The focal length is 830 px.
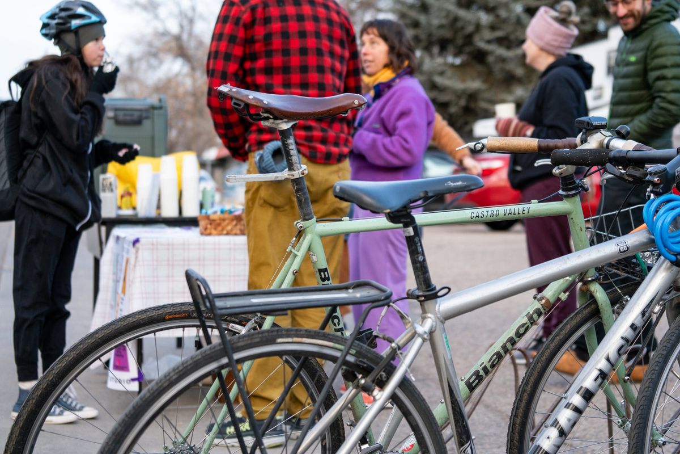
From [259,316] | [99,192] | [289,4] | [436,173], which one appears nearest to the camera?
[259,316]

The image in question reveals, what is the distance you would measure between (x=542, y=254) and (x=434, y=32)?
23709 mm

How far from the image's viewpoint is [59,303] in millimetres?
3924

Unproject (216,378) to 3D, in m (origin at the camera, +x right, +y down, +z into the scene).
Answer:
(-0.33, 0.41, 2.23)

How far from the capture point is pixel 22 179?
3.73 m

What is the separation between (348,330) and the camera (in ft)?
20.5

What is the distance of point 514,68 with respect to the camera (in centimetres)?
2734

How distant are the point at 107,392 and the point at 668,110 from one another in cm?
331

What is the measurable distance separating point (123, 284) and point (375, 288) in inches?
98.4

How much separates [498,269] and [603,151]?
7004mm

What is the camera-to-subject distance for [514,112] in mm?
5422

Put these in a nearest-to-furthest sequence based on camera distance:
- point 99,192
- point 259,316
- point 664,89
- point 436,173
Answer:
point 259,316
point 664,89
point 99,192
point 436,173

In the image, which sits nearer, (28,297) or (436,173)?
(28,297)

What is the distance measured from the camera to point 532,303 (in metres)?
2.68

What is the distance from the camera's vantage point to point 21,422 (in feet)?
7.21

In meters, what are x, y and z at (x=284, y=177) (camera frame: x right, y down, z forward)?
(-0.19, -0.17, 2.79)

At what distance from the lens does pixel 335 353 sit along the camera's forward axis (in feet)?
6.77

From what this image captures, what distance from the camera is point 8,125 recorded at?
3.74 metres

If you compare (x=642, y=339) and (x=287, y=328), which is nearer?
(x=287, y=328)

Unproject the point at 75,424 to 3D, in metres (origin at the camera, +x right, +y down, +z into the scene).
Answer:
(-1.21, 0.90, 3.80)

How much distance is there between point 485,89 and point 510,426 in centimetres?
2595

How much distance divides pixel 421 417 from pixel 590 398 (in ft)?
2.05
